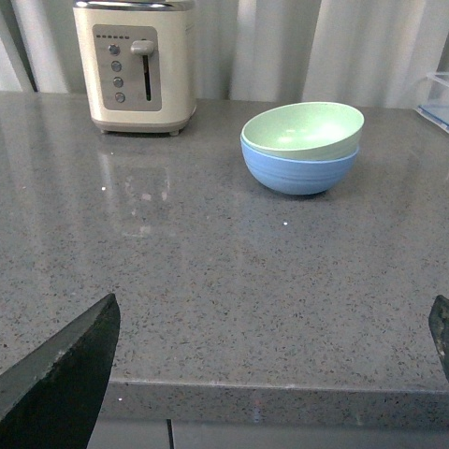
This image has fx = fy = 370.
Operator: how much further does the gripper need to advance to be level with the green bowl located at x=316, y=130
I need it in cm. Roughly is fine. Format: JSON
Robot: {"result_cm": 40}
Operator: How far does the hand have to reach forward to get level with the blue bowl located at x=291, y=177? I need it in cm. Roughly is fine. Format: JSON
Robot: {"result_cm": 29}
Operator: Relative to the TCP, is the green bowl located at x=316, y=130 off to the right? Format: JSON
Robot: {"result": true}
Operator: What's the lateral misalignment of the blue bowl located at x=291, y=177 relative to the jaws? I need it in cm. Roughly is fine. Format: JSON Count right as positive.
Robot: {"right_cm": 5}
